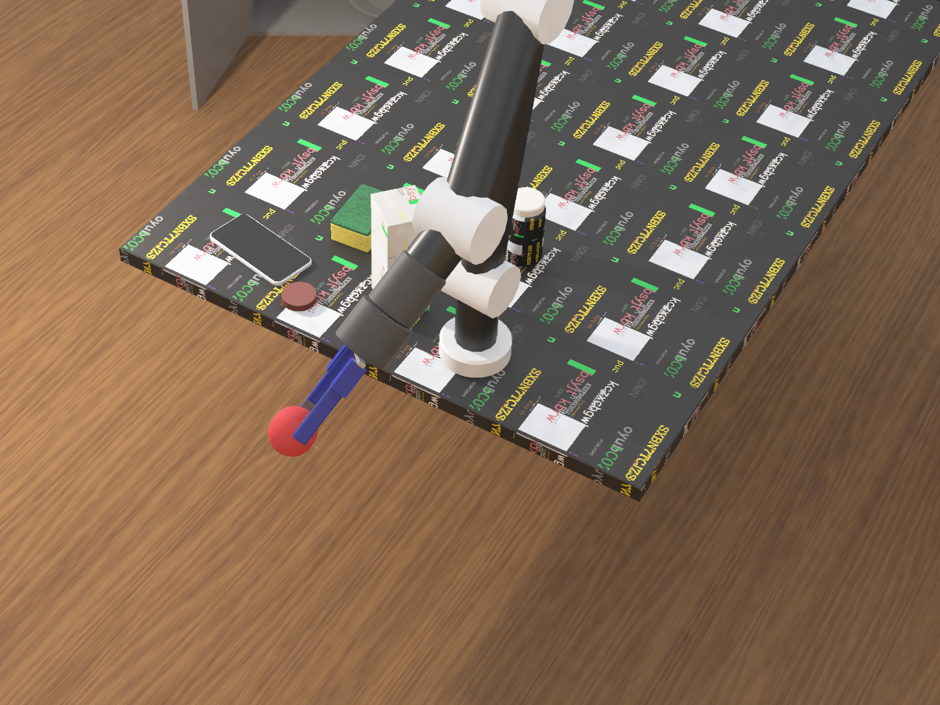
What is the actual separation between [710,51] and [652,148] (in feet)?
1.008

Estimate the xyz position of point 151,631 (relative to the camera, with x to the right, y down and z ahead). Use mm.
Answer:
(-549, 482, 2930)

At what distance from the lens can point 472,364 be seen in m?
2.444

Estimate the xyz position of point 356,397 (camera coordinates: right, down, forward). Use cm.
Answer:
(-22.3, 8.8, 332.7)

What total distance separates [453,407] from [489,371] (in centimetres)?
7.5

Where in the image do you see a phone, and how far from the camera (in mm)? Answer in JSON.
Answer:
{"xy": [261, 249], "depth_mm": 2632}

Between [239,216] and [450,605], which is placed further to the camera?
[450,605]

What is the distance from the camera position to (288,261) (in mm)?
2615

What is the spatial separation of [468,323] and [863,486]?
44.48 inches

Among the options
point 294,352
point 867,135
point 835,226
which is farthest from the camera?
point 835,226

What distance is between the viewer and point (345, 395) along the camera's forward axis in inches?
82.57

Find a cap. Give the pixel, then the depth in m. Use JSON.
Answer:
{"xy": [298, 296], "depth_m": 2.556}

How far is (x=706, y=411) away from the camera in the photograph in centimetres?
333.4

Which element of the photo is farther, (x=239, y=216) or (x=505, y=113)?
(x=239, y=216)

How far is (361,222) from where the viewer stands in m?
2.635

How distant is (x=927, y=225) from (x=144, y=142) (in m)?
1.759

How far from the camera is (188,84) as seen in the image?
4005mm

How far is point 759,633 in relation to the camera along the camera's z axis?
2972 mm

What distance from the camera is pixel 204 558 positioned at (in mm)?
3042
